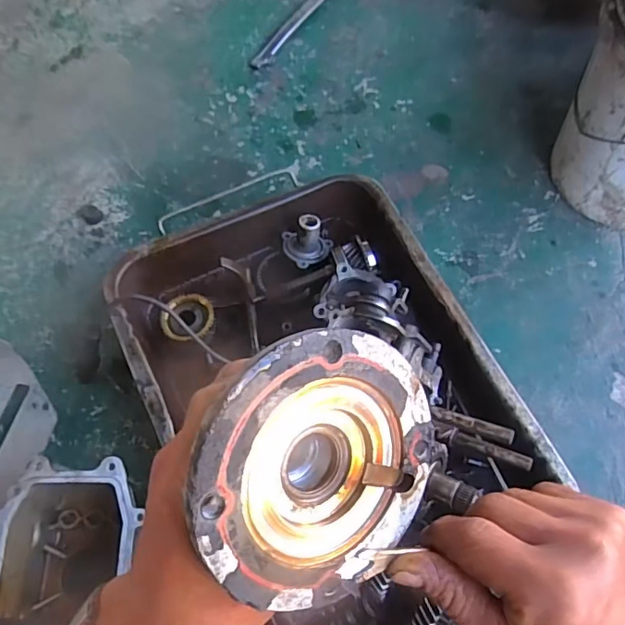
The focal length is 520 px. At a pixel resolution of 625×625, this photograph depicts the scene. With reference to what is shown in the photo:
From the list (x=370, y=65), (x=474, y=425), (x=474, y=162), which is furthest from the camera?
(x=370, y=65)

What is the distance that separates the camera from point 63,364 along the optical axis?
2.641 ft

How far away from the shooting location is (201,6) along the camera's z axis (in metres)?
1.15

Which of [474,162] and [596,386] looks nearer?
[596,386]

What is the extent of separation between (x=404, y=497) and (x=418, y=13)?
3.876 ft

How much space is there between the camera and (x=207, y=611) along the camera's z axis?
200mm

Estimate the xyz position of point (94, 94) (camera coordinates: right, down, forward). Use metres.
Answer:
(-0.399, -0.397, 1.048)

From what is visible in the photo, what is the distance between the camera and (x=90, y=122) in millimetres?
1019

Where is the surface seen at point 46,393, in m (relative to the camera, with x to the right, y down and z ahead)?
(-0.375, 0.120, 0.758)

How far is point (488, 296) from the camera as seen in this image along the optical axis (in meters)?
0.84

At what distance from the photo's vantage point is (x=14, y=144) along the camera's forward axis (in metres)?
1.00

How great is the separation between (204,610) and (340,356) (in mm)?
116

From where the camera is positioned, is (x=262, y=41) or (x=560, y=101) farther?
(x=262, y=41)

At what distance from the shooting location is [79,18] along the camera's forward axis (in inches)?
45.43

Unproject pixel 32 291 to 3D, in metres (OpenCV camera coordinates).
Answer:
(-0.445, -0.027, 0.878)

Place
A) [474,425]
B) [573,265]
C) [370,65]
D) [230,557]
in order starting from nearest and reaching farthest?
1. [230,557]
2. [474,425]
3. [573,265]
4. [370,65]

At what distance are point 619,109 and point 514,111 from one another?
0.31 metres

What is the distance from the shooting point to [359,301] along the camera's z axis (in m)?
0.51

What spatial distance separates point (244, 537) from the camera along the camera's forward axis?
0.602 ft

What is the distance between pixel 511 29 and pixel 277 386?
47.34 inches

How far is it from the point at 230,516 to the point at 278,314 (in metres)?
0.65

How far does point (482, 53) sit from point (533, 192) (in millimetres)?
384

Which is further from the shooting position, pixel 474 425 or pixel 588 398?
pixel 588 398
